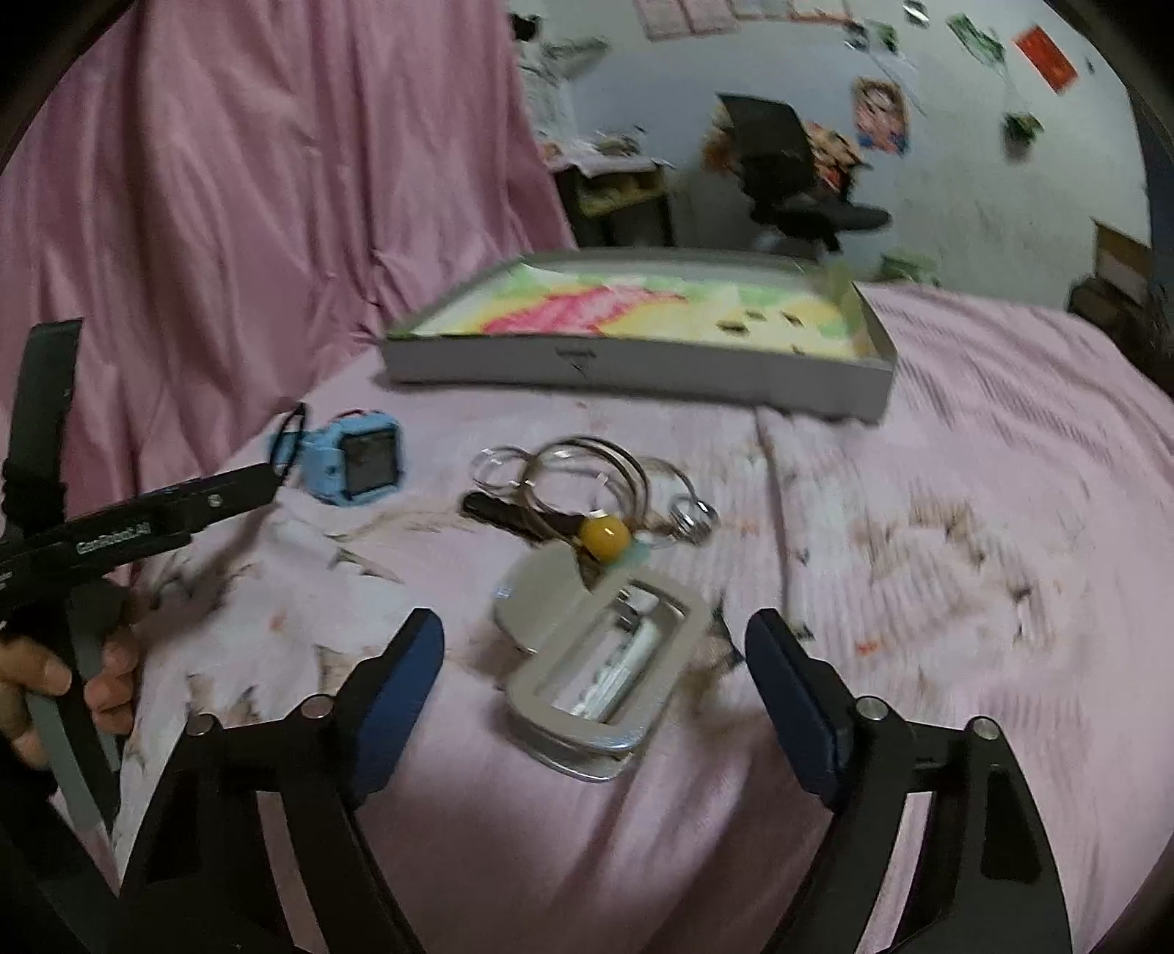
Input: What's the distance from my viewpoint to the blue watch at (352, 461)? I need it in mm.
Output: Around 189 mm
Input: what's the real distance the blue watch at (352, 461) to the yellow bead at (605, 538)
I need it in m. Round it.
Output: Around 0.12 m
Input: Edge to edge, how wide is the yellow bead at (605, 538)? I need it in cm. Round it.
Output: Around 2 cm
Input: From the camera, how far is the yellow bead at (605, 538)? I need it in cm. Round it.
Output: Around 16 cm
